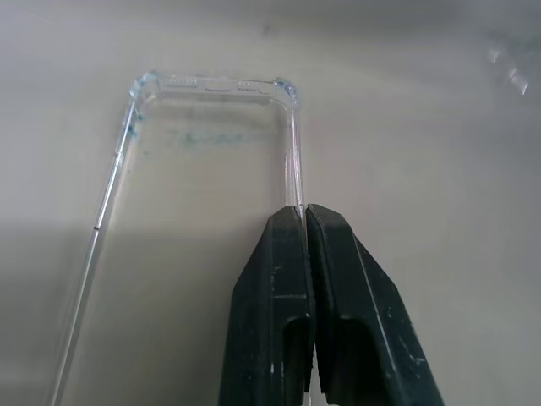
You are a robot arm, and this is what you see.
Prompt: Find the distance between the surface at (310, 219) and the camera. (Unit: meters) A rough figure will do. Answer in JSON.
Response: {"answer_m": 0.08}

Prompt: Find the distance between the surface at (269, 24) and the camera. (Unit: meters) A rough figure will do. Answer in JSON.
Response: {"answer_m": 0.15}

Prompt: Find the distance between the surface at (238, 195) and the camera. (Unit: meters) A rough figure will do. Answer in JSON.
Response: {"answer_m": 0.11}

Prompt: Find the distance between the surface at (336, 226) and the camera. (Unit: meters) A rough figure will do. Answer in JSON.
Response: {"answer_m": 0.08}

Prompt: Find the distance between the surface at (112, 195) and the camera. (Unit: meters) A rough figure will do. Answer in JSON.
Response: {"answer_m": 0.11}

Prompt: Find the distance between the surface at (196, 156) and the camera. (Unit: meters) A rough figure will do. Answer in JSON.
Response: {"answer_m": 0.11}

